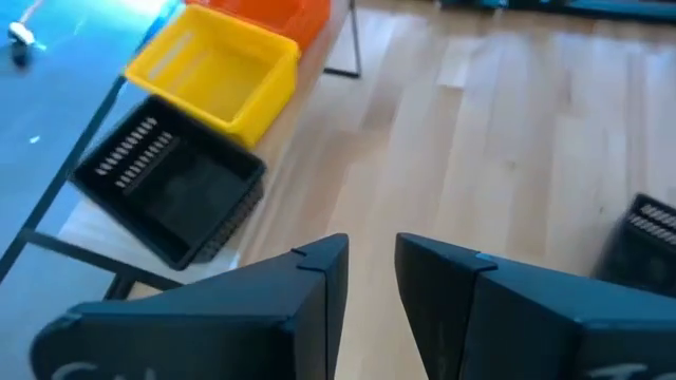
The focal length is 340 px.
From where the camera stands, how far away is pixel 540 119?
517 millimetres

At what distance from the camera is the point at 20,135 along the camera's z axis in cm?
165.8

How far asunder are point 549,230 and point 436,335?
17.69 inches

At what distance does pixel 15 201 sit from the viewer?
149.2cm

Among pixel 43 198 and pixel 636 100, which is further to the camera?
pixel 43 198

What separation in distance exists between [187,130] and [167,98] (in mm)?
35

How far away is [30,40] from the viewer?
1960 millimetres

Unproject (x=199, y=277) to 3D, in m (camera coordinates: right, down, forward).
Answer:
(-0.127, 0.074, 0.305)

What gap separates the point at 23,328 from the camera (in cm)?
123.8

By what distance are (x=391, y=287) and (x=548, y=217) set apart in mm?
232

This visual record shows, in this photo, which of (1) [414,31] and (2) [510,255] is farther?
(1) [414,31]

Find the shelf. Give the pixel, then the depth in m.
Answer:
(274, 135), 0.376 m

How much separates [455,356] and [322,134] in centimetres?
49.6

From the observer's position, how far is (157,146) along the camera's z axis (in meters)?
0.371

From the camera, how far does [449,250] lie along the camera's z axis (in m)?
0.078

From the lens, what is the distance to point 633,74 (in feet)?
1.747

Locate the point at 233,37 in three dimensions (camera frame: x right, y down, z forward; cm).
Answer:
(-12.1, -17.7, 38.5)

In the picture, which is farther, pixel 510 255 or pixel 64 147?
pixel 64 147
